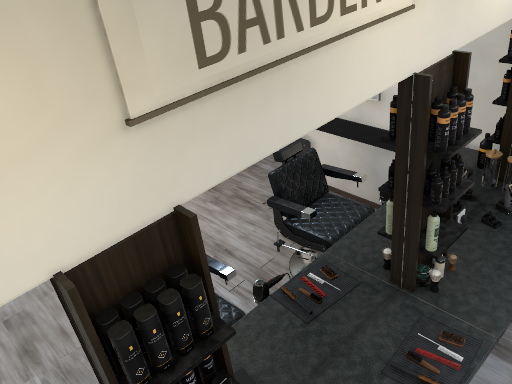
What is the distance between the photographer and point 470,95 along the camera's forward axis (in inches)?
75.17

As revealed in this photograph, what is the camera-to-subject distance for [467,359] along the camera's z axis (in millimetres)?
1952

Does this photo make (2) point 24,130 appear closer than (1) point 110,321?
Yes

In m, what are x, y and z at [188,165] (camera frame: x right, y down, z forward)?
(-0.170, -0.067, 1.157)

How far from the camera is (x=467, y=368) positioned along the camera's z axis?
1.916 metres

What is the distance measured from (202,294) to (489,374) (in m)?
2.486

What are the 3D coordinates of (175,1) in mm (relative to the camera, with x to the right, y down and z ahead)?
(-171, -406, 976)

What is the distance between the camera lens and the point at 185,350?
1.154 metres

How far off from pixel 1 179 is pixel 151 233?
369mm

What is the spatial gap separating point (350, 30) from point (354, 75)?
0.537 feet

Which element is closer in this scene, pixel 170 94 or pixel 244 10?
pixel 170 94

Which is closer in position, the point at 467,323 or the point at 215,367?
the point at 215,367

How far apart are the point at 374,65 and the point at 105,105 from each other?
0.995 m

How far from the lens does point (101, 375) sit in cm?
114.4

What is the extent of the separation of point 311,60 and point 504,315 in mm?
1582

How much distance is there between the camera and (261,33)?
46.05 inches

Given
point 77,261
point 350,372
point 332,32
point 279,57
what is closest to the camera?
point 77,261

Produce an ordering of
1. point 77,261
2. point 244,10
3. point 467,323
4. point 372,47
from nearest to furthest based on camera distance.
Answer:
point 77,261, point 244,10, point 372,47, point 467,323

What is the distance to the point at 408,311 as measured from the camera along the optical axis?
7.276 feet

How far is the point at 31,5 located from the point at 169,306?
2.228 feet

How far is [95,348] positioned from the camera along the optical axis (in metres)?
1.038

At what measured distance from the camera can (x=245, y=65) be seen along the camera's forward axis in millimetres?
1166

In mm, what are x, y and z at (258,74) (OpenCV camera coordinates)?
(7, -314, 1226)
